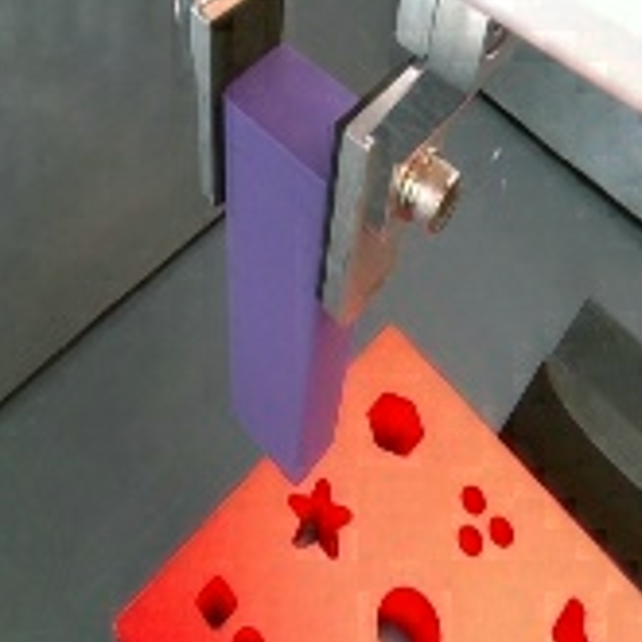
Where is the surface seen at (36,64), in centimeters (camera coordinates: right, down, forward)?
(-19.3, -13.2, 39.9)

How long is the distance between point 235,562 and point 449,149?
375 mm

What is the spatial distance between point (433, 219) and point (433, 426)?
0.924 ft

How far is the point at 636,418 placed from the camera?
470 millimetres

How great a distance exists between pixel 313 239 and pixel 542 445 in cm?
33.0

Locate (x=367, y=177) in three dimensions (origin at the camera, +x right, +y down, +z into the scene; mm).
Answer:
(9, -21, 120)

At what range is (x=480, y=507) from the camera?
0.379 metres

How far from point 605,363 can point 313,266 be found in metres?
0.398

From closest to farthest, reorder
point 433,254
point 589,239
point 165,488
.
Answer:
point 165,488
point 433,254
point 589,239

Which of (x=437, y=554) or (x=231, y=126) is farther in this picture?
(x=437, y=554)

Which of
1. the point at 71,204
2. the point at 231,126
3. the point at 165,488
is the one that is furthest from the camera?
the point at 71,204

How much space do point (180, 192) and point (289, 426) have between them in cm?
32.0

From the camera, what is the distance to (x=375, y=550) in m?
0.349

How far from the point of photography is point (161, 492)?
0.395m

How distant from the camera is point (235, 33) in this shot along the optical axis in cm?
13.8

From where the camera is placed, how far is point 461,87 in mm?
116

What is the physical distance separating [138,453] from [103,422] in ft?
0.104

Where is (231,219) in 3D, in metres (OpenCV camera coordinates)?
(-0.024, -0.020, 0.160)

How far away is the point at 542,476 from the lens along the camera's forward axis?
0.437 meters

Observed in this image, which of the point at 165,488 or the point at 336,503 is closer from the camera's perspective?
the point at 336,503

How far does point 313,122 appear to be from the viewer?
0.453ft

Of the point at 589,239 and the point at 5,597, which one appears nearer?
the point at 5,597

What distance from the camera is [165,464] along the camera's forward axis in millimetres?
404
